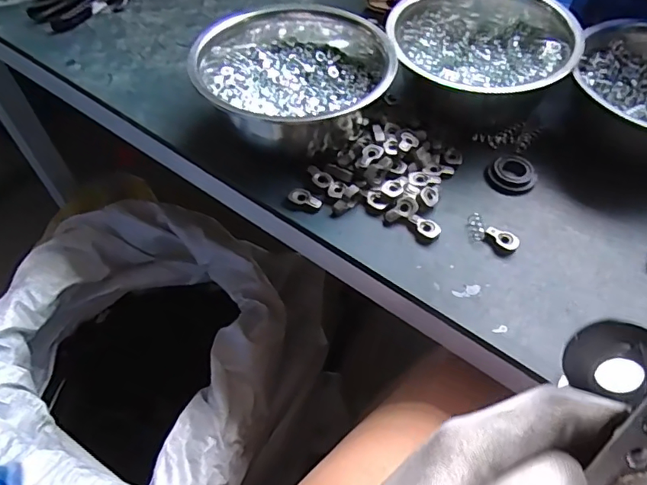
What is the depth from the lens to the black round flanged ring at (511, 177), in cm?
48.4
